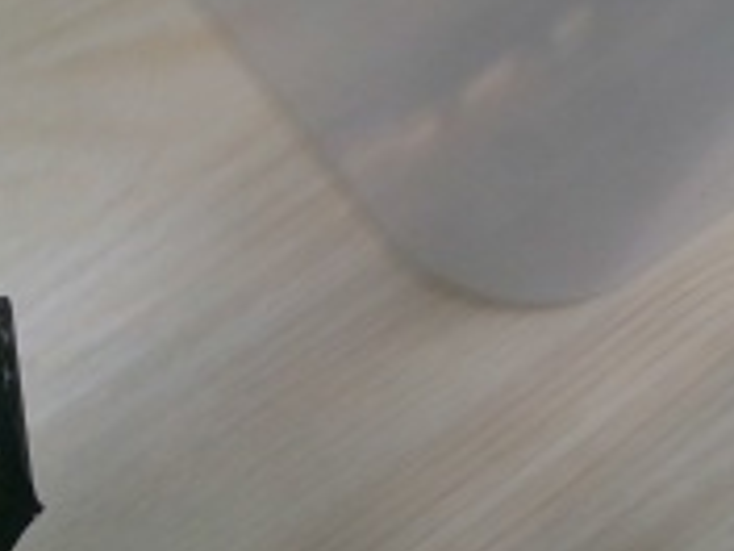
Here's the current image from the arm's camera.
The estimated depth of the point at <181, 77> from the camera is 7in.
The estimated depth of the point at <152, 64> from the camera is 7in.
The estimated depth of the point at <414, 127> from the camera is 6in.
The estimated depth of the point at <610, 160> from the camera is 6in.
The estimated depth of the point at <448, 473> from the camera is 5in.
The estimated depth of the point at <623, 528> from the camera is 5in.
